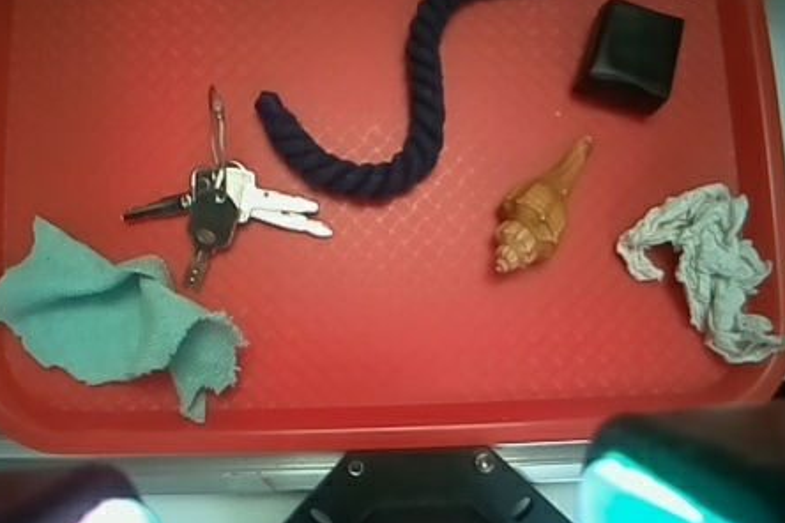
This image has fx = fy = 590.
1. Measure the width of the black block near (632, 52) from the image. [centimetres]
roughly 4.3 cm
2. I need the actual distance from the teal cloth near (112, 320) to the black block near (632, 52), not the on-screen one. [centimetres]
roughly 27.5 cm
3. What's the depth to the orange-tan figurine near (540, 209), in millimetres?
roughly 271 mm
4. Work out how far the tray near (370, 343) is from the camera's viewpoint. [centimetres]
roughly 28.1 cm
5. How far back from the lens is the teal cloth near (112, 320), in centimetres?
roughly 26.7 cm
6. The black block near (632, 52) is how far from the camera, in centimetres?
roughly 27.1 cm
